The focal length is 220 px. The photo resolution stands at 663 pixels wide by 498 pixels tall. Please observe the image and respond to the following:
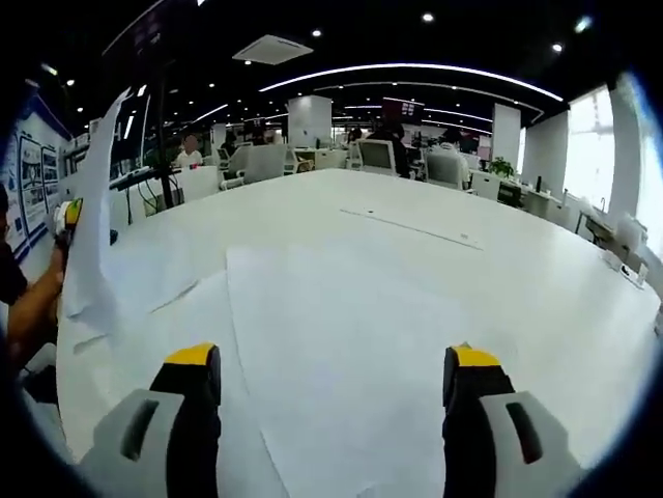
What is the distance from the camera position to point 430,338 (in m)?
0.162

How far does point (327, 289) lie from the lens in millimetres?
222

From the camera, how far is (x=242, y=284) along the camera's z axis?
0.225 m

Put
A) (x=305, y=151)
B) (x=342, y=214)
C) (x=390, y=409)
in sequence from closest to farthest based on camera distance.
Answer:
(x=390, y=409), (x=342, y=214), (x=305, y=151)

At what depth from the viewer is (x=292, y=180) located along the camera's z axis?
788mm

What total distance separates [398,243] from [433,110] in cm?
640.2

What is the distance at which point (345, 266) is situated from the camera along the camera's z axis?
10.37 inches

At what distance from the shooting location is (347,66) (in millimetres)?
3059

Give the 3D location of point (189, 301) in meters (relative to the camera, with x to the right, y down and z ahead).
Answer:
(-0.152, 0.052, 0.192)

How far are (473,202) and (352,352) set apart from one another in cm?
70.0

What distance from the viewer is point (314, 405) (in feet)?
0.376

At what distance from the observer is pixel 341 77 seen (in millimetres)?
4014

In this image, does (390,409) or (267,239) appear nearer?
(390,409)

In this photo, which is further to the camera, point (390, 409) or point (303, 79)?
point (303, 79)

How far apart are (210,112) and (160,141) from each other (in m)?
5.542

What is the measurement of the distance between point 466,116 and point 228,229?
21.893ft

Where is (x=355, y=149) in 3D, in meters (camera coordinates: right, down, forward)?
(0.388, -1.668, 3.280)

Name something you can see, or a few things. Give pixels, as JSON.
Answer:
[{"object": "white table", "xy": [539, 271]}]
